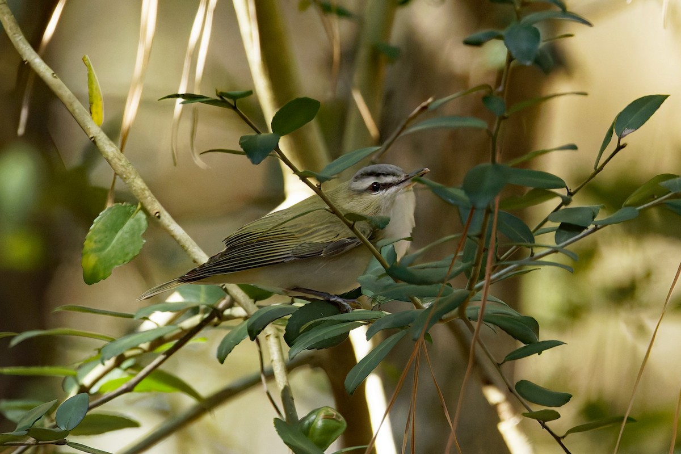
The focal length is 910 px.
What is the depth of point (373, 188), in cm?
40.4
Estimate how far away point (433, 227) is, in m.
0.446
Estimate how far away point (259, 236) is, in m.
0.380
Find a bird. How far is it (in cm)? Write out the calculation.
Position in the image: (313, 239)
Opposite edges: (137, 299), (428, 170)
Apparent size = √((428 − 137)² + (299 − 170)²) = 318 px
Actual size ≈ 13.0 cm
Distance from the camera = focal length × actual size ÷ apparent size = 910 × 13.0 ÷ 318 = 37.2 cm
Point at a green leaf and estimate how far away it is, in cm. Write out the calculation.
Position in the image: (58, 332)
Opposite edges: (12, 339), (114, 337)
Apparent size = √((114 − 12)² + (339 − 337)²) = 102 px
Actual size ≈ 4.0 cm
Distance from the camera = focal length × actual size ÷ apparent size = 910 × 4.0 ÷ 102 = 35.7 cm
